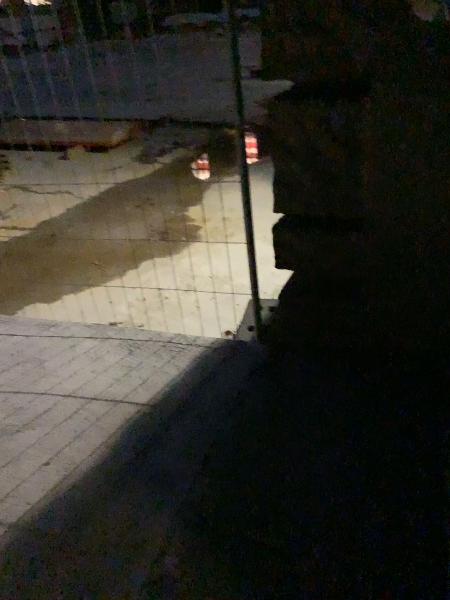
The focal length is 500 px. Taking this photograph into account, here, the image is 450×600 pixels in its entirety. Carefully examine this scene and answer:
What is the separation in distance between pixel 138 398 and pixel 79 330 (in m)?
0.74

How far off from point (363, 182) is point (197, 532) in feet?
4.38

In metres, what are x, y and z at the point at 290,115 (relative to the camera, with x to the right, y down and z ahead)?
(0.25, -0.67, 1.86)

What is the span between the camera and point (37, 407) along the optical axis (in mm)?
2217

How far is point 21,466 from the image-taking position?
193 centimetres

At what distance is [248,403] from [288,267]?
2.03 feet

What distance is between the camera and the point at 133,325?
3.12m

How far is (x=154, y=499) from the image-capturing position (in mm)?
1704

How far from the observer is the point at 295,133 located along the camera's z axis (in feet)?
6.18

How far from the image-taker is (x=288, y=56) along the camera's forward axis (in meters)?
1.76

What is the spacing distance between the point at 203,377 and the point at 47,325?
1114 mm

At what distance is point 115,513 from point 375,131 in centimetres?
158

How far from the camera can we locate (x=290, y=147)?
6.28 ft

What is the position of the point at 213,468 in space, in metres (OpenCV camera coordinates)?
(-0.04, 0.63, 1.78)

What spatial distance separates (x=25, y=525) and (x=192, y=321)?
1717mm

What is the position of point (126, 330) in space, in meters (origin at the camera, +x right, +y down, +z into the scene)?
(-0.53, 0.20, 2.71)

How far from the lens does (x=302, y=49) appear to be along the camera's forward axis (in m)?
1.72

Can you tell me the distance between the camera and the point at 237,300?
348 centimetres
